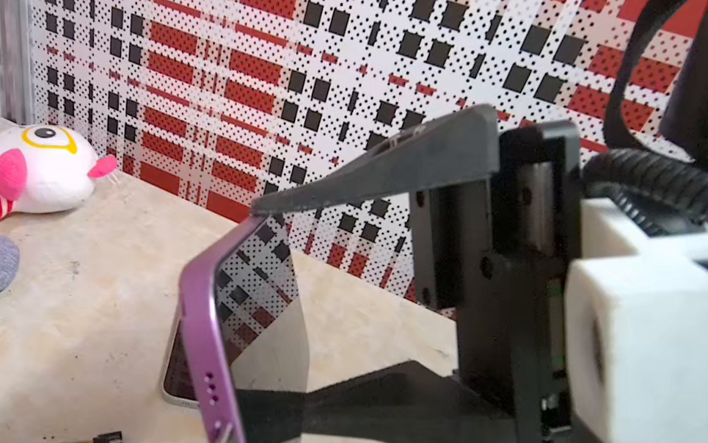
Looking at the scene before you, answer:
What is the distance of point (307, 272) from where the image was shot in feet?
1.901

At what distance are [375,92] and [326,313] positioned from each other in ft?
0.790

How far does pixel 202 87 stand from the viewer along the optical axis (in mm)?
638

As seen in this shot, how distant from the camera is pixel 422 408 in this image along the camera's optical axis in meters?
0.185

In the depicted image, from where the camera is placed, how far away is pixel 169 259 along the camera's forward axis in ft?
1.658

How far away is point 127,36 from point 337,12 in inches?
11.06

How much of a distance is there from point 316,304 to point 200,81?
0.315m

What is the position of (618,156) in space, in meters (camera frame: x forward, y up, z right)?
(0.170, 0.016, 0.074)

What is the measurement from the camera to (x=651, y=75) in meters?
0.552

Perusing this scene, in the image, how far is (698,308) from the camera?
106 millimetres

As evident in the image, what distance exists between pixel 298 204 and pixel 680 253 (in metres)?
0.099

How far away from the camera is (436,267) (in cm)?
21.9

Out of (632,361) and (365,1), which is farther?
(365,1)

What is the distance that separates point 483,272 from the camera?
0.641 ft

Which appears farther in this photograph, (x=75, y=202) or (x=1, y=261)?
(x=75, y=202)

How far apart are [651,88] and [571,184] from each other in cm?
43.4

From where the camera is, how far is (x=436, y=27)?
568mm

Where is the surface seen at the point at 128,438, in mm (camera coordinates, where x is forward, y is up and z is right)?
(317, -146, -161)

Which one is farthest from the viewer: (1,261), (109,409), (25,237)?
(25,237)

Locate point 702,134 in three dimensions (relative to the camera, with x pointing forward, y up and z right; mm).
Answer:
(208, 26, 115)

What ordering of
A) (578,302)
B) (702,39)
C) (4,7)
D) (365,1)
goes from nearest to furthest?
(578,302)
(702,39)
(365,1)
(4,7)

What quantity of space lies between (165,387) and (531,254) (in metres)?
0.292

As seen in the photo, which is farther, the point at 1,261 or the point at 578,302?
the point at 1,261
